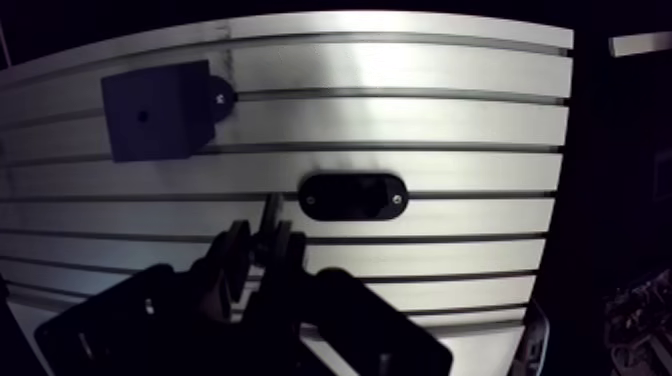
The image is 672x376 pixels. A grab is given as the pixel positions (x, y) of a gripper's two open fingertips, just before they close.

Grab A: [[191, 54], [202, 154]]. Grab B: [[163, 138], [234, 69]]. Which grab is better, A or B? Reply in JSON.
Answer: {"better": "A", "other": "finger_hits_object"}

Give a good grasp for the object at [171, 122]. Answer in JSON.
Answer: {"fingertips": [[192, 53], [198, 155]]}

